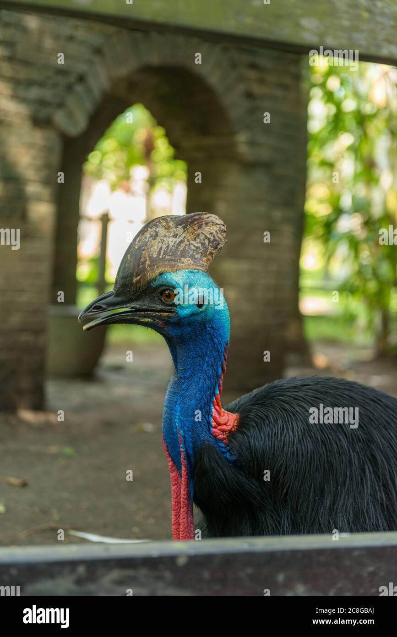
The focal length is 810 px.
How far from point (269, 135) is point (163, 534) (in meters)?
5.23

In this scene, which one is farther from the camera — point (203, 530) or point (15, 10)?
point (203, 530)

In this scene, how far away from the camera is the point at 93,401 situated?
8.80 meters

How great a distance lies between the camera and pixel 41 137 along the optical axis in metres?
7.09

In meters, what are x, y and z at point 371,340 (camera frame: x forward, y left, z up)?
(14.88, -3.16, -0.41)

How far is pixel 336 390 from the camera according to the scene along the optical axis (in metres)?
2.80

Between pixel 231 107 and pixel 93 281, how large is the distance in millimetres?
8139

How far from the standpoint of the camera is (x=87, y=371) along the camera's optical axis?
1025cm

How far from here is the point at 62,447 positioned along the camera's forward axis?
266 inches

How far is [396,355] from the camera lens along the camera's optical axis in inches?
500

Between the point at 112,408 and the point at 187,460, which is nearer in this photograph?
the point at 187,460

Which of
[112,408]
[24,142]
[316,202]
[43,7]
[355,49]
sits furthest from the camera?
[316,202]

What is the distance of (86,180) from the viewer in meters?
24.8

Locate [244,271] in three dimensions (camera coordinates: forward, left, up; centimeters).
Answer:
(877, -49, 51)

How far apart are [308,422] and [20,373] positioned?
5.08 m

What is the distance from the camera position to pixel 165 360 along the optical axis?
41.3 feet

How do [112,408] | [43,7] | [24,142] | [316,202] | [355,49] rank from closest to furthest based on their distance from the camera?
[43,7] → [355,49] → [24,142] → [112,408] → [316,202]

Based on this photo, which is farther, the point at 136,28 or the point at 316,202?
the point at 316,202

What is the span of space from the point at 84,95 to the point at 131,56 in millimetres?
691

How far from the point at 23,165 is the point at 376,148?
6.29 meters

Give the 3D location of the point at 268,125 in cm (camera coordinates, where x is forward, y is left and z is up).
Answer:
(865, -74, 204)

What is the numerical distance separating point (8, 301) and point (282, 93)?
3.77 meters

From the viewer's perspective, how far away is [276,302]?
899 centimetres
